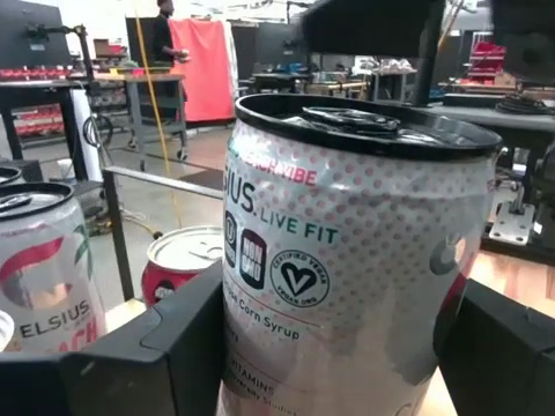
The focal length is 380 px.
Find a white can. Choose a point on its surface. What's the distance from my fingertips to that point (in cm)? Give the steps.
Where the fingertips would meet: at (328, 277), depth: about 11.0 cm
White can: at (361, 177), depth: about 5.6 cm
Ahead = object depth - fingertip depth = 5.6 - 11.0 = -5.4 cm
Right of the fingertips: about 0.0 cm
Down from the fingertips: about -2.4 cm
Distance = sqrt(ahead^2 + right^2 + down^2) = sqrt((-5.4)^2 + 0.0^2 + (-2.4)^2) = 5.9 cm
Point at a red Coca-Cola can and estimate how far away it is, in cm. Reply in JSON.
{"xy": [189, 249], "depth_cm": 20.8}
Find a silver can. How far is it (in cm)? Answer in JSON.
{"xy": [14, 231], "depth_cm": 16.3}
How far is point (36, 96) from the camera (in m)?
2.747
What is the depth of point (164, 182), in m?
0.282
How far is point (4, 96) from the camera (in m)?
2.615
